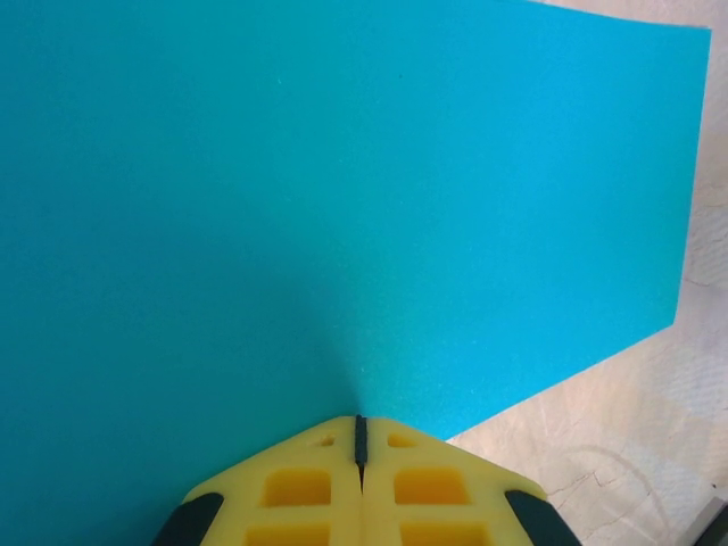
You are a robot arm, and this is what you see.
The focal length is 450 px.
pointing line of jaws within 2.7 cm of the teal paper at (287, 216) no
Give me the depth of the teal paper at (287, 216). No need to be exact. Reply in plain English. The camera sees the teal paper at (287, 216) at a depth of 7 cm.
